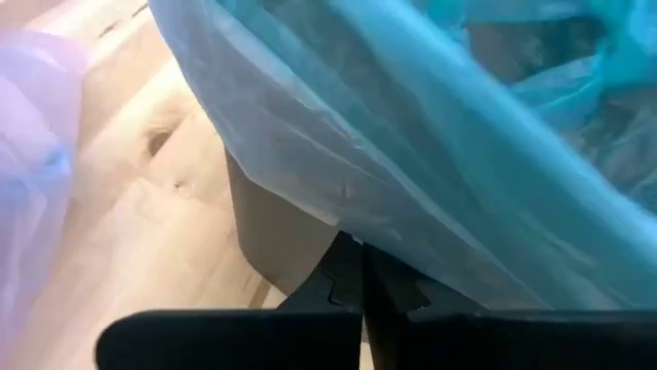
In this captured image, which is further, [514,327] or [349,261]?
[349,261]

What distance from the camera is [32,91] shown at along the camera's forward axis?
0.710ft

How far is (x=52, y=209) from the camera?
0.176m

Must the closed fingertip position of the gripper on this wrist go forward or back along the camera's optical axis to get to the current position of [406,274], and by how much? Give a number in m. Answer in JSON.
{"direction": "back", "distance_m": 0.037}

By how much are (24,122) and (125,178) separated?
0.255 feet

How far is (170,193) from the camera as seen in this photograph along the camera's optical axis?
0.858 feet

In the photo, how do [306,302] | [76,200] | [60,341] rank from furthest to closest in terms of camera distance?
1. [76,200]
2. [60,341]
3. [306,302]

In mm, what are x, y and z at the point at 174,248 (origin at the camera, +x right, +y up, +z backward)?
(-117, -45, -246)

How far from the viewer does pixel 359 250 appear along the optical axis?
0.087 m

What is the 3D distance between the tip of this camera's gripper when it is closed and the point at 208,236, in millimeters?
183

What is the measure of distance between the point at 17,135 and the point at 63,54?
134 millimetres

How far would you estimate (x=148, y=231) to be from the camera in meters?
0.244

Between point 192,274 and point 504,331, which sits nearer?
point 504,331

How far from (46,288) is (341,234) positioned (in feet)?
0.729

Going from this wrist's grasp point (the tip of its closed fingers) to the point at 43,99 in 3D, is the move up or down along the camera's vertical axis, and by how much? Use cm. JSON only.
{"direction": "up", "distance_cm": 8.0}

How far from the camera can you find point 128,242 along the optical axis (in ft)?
0.777

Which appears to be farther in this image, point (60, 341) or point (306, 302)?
point (60, 341)

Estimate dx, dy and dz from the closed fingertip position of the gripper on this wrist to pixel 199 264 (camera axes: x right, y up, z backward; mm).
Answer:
(-108, -38, -138)

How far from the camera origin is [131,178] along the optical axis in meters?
0.255

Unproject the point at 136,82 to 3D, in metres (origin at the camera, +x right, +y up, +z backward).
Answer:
(-0.171, 0.092, -0.289)

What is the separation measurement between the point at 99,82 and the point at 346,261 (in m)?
0.300

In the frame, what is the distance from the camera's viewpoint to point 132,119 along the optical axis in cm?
27.5

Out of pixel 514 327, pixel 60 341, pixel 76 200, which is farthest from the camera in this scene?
pixel 76 200

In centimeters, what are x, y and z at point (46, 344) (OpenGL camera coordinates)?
(-17.2, -9.5, -19.9)

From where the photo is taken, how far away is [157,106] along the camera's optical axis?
0.287 metres

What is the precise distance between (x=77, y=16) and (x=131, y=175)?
0.166 metres

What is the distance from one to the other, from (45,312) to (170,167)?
0.408 feet
